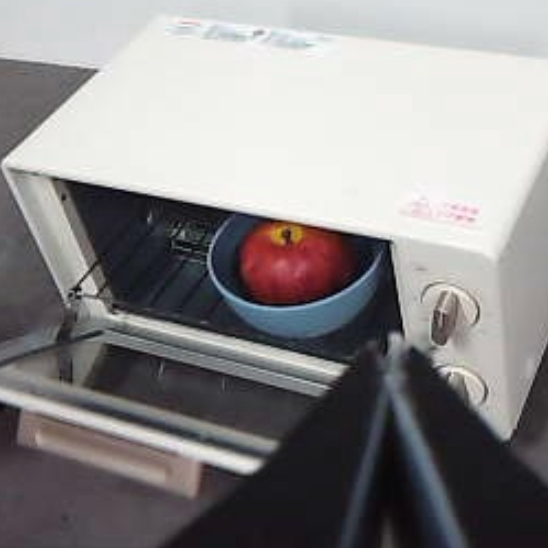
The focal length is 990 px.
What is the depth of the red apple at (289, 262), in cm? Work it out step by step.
Real size ≈ 7.6 cm
Edge pixels: (240, 262), (355, 262)
Size in the image = 355 - 240 = 115 px
Depth = focal length × real size / size in the image = 990 × 7.6 / 115 = 65.4 cm
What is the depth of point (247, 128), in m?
0.680
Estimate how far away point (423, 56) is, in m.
0.729
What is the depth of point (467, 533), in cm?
8.3
